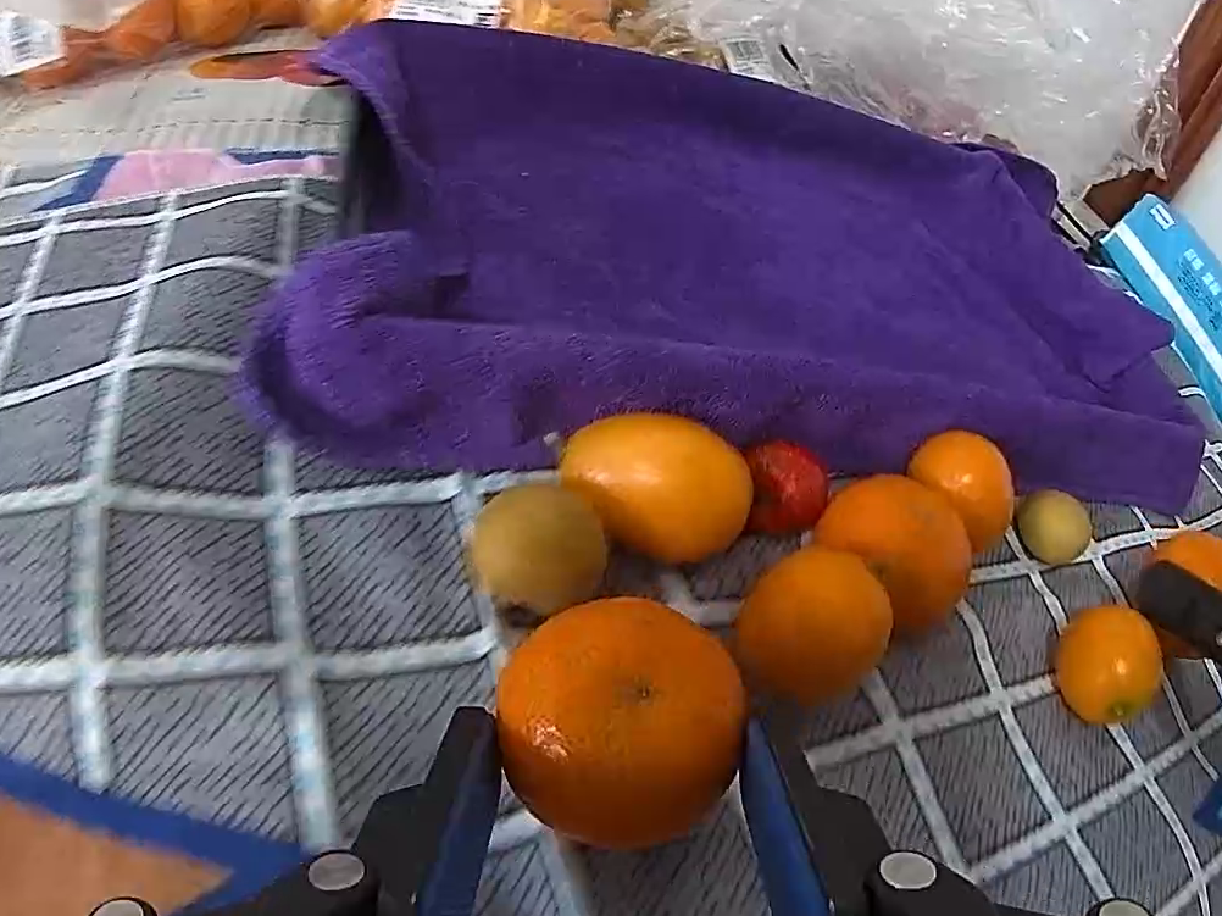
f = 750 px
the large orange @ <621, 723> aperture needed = 0.04 m
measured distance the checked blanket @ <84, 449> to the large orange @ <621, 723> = 0.13 m
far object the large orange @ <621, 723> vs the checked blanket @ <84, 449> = the checked blanket
